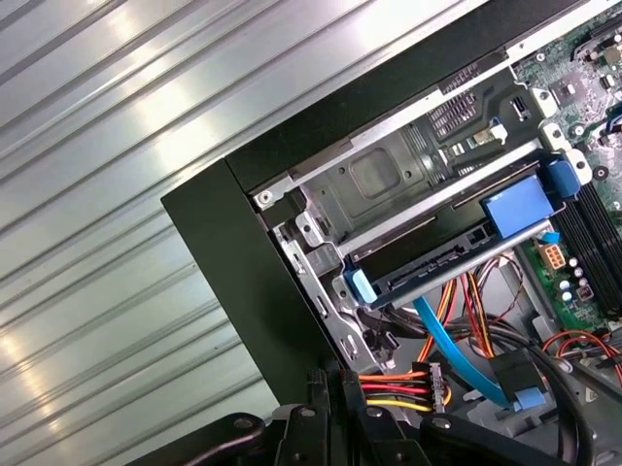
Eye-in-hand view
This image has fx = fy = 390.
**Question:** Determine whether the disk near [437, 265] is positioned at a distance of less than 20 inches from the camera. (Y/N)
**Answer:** Y

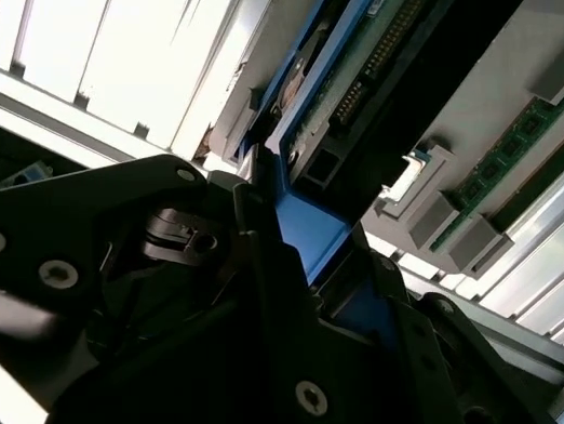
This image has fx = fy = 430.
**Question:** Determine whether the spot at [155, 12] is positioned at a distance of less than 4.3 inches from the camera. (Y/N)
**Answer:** N

